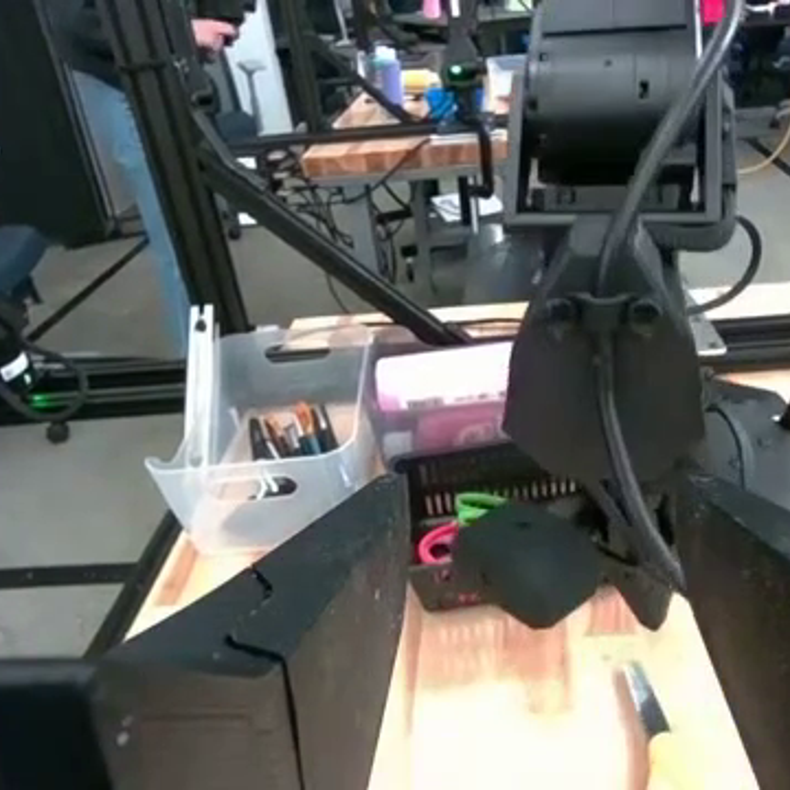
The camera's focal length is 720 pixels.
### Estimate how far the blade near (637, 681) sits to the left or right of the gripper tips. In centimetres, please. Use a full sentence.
Lining my fingers up with the blade near (637, 681) takes a sideways move of 6.9 cm to the right.

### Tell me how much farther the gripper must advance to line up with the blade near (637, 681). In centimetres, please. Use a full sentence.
The forward distance from the fingertips along the gripper's pointing direction to the blade near (637, 681) is 21.1 cm.

